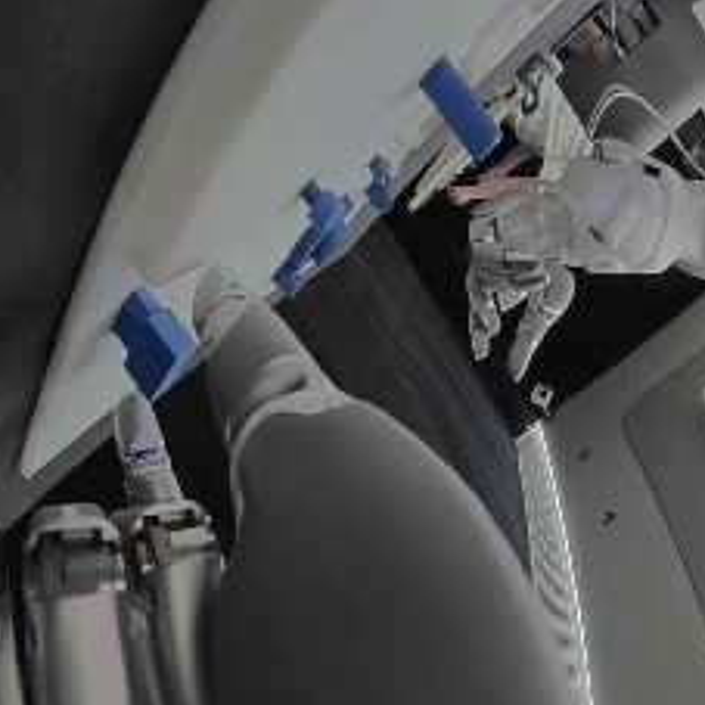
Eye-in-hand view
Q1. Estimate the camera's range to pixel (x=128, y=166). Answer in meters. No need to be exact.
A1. About 0.09 meters.

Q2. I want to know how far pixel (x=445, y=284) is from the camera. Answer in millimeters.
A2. About 2726 millimeters.

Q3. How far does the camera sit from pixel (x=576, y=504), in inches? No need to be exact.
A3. About 89 inches.

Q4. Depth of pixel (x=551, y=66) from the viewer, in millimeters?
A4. About 1257 millimeters.

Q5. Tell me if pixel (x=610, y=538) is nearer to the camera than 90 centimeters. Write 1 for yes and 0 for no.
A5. 0

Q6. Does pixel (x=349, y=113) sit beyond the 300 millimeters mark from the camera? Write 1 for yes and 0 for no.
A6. 0

